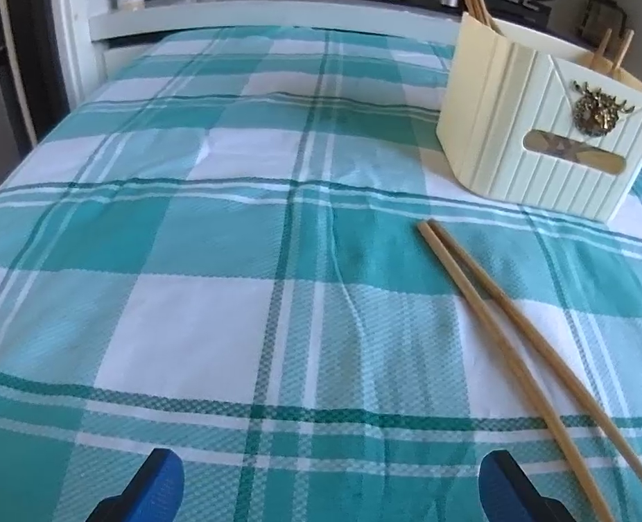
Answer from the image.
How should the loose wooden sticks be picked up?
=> Grip them gently across their middle, with the fingers closing from either side.
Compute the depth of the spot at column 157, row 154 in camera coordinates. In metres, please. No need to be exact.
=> That's 0.33 meters.
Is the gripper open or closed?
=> Open
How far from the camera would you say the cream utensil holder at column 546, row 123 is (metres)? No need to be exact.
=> That's 0.26 meters.
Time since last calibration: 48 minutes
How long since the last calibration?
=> 48 minutes
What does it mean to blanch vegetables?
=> Boil briefly, then chill in ice water
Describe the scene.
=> A table is covered with a teal and white plaid cloth, with a pair of wooden sticks lying on it at the right. Behind them stands a cream ribbed container with a metal ornament on its front and more sticks inside. Two blue and black gripper fingers show at the bottom edge.
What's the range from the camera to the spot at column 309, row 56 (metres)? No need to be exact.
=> Roughly 0.54 meters from the viewpoint.
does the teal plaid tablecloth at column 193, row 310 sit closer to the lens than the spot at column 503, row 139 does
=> Yes
